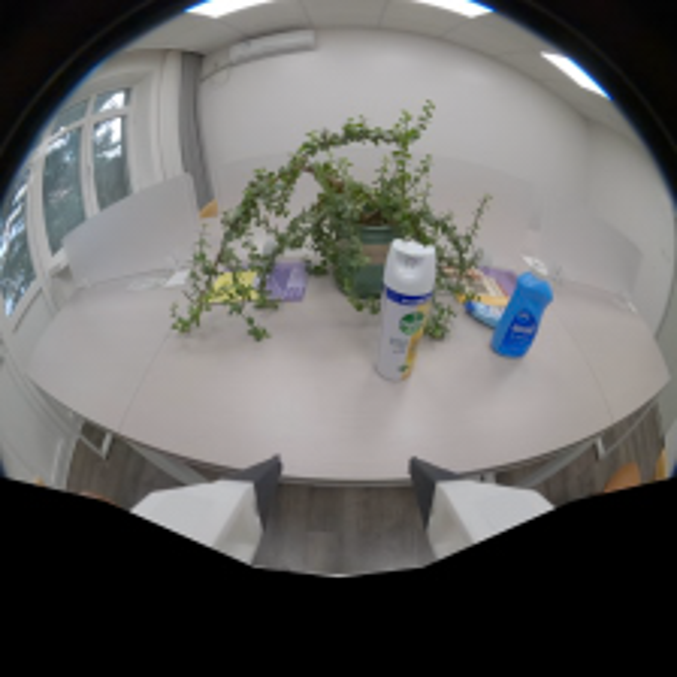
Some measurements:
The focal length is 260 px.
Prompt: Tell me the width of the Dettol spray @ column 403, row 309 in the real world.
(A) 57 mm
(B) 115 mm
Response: (A) 57 mm

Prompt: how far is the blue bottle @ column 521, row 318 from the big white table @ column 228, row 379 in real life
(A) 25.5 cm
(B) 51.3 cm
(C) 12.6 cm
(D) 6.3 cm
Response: (B) 51.3 cm

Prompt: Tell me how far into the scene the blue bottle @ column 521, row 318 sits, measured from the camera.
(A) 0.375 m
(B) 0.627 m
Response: (A) 0.375 m

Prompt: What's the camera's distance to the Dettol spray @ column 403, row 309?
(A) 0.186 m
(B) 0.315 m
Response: (B) 0.315 m

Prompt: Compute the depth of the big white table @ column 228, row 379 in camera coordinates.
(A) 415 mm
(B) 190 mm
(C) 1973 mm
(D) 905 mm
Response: (A) 415 mm

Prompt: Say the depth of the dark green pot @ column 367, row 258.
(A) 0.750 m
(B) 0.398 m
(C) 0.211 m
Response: (B) 0.398 m

